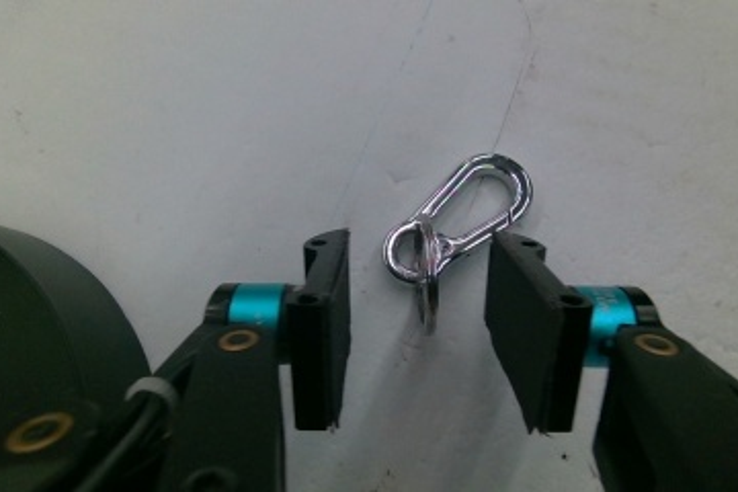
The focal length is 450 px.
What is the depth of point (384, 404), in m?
0.117
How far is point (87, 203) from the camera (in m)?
0.137
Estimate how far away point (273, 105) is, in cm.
14.3
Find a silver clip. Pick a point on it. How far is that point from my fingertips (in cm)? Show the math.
Where the fingertips would meet: at (415, 275), depth ≈ 11.4 cm
Silver clip: at (439, 249), depth ≈ 12.4 cm
Ahead = object depth - fingertip depth = 12.4 - 11.4 = 1.0 cm
Right of the fingertips ≈ 0.8 cm
Down from the fingertips ≈ -0.7 cm
Distance = sqrt(ahead^2 + right^2 + down^2) = sqrt(1.0^2 + 0.8^2 + (-0.7)^2) = 1.5 cm
